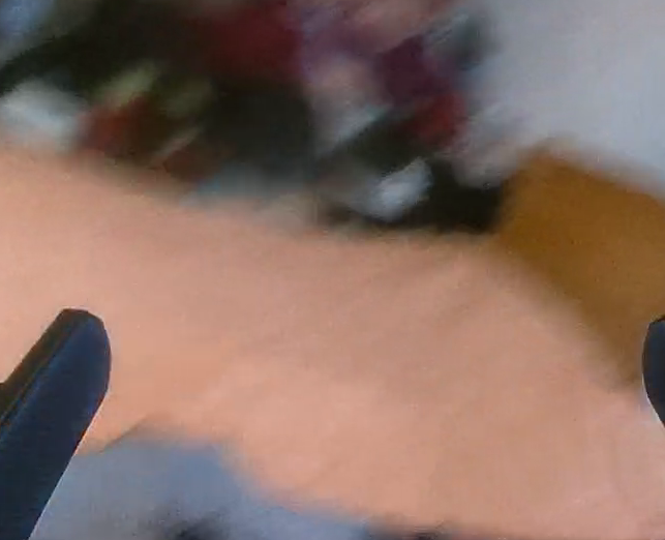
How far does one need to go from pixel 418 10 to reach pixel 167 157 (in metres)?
1.065

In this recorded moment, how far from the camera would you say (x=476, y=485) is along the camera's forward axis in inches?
37.11

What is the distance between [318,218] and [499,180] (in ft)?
1.909

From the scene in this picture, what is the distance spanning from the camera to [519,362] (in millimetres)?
1308

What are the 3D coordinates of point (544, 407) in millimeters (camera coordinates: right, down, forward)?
(391, 271, 1157)

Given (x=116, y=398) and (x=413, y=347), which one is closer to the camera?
(x=116, y=398)

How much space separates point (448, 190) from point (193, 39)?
0.885 meters

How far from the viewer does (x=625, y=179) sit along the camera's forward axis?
164.8cm

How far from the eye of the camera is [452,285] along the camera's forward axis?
1.640 meters

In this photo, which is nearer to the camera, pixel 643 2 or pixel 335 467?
pixel 335 467

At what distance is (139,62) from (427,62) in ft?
3.324

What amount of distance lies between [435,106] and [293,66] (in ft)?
1.771

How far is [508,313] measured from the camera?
1.519 m

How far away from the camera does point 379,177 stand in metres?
1.909

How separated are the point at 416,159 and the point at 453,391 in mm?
966

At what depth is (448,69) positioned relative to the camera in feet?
7.472

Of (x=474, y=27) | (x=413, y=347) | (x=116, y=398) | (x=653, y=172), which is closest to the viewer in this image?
(x=116, y=398)

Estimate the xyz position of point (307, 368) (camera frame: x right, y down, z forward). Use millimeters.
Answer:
(-43, 169, 1087)

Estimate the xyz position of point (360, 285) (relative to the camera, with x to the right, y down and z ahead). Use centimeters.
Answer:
(6.7, 3.7, 155.6)

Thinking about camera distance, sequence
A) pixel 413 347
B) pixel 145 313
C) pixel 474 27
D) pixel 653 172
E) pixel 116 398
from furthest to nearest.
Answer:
pixel 474 27, pixel 653 172, pixel 413 347, pixel 145 313, pixel 116 398

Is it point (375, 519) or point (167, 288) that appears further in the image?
point (167, 288)

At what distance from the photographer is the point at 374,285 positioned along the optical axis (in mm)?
1576

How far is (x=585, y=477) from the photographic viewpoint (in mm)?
973
